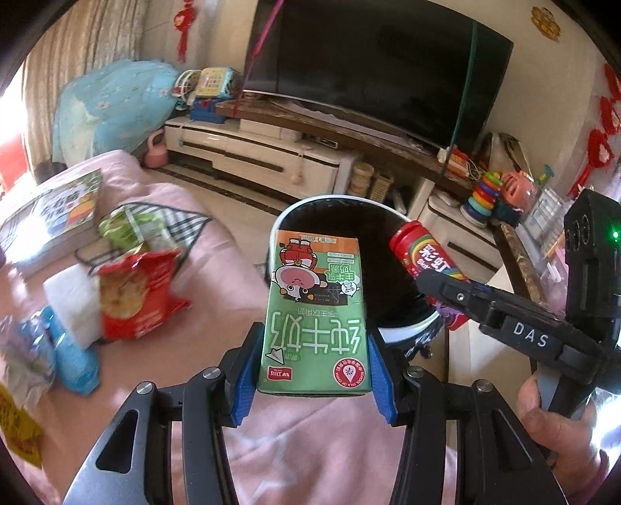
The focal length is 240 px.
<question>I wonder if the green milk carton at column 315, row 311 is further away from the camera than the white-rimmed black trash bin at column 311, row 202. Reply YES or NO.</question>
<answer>NO</answer>
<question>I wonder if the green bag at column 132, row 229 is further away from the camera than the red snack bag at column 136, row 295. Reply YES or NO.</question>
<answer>YES</answer>
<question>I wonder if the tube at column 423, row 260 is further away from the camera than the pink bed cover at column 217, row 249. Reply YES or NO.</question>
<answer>NO</answer>
